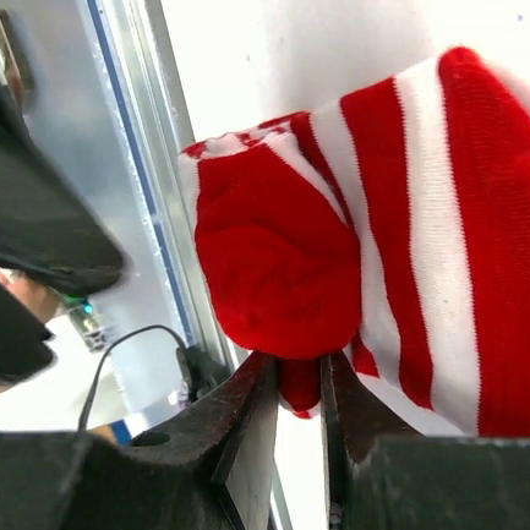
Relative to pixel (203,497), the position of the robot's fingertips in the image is higher.
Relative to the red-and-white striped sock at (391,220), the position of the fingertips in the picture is lower.
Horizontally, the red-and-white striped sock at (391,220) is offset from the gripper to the right.
